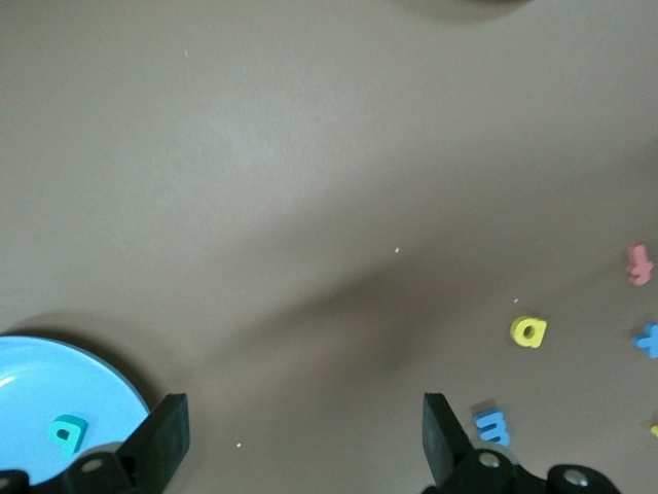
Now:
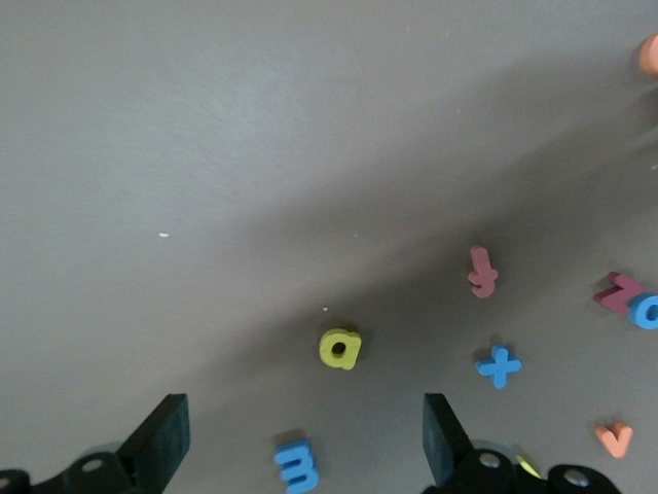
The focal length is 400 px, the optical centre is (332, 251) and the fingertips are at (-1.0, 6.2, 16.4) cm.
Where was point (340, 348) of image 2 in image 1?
[529, 330]
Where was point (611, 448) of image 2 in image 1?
out of view
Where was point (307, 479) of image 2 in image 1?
[501, 439]
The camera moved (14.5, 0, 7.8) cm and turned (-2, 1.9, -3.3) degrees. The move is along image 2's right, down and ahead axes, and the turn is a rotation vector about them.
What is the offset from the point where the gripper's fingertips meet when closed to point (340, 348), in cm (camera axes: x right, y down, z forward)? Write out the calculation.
Same point in image 1: (529, 330)
Lens distortion: small
Corrected for the turn = (529, 330) rotated by (2, -1.9, 3.3) degrees = (507, 325)
Shift in x = 507 - 340 = 167 px
Pixels from centre = 507 - 332 = 175 px
Depth = (focal length * move right - pixels from centre * move ahead) / shift = (400 * 14.5 - 175 * 7.8) / 167 = (5800 - 1365) / 167 = 4435 / 167 = 26.6 cm
Right of the camera = (x - centre x) * depth / focal length = (340 - 332) * 26.6 / 400 = 0.5 cm
Down from the camera = (y - centre y) * depth / focal length = (348 - 251) * 26.6 / 400 = 6.5 cm
Offset = (right, down, depth) - fingertips = (0.5, 6.5, 26.6) - (-1.0, 6.2, 16.4) = (1.5, 0.3, 10.2) cm
Between the fingers? no
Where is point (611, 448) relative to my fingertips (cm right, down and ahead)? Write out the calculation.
Same point in image 1: out of view, so can't triangulate
Depth ~ 29.0 cm
Right of the camera ~ 20.5 cm
Down from the camera ~ 14.4 cm
Offset = (right, down, depth) - fingertips = (20.5, 14.4, 29.0) - (-1.0, 6.2, 16.4) = (21.5, 8.2, 12.6) cm
Between the fingers? no
